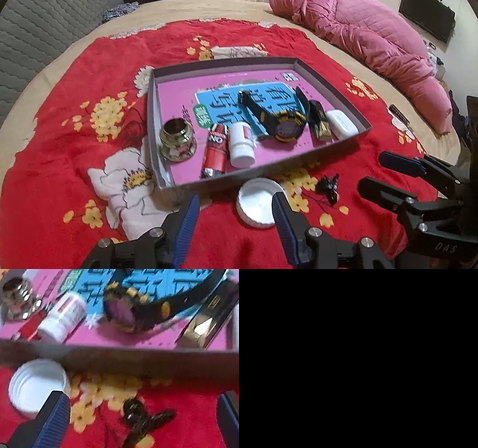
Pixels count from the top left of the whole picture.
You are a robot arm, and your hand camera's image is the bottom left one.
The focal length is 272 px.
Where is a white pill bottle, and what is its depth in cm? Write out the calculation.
Location: (62, 315)
Edges: (50, 308), (74, 329)
Apparent size = √((74 − 50)² + (329 − 308)²) = 32 px
Physical size ≈ 2.8 cm
Depth = focal length × physical size / apparent size = 272 × 2.8 / 32 = 23.8 cm
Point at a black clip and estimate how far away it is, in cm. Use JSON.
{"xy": [144, 420], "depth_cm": 17.3}
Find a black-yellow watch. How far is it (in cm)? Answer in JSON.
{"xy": [150, 304], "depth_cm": 20.3}
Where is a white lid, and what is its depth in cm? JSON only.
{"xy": [38, 382], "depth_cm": 21.0}
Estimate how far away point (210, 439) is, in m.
0.17
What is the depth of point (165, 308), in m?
0.21
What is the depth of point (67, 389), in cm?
19.9
